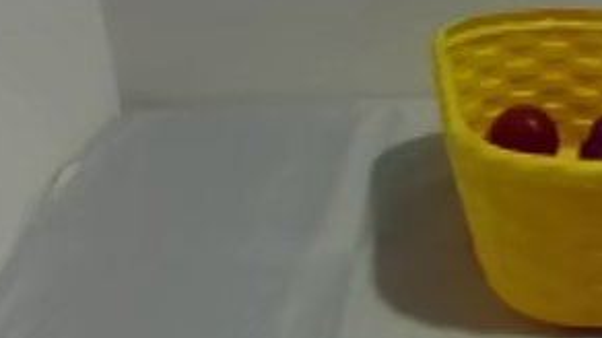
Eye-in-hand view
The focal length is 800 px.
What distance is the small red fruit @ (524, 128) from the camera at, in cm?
53.0 centimetres
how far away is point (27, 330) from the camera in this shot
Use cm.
48.8 centimetres
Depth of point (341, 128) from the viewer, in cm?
65.6 centimetres
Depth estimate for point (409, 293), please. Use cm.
45.3 centimetres
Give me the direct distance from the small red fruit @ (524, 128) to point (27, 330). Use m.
0.357 metres
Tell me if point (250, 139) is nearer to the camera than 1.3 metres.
yes
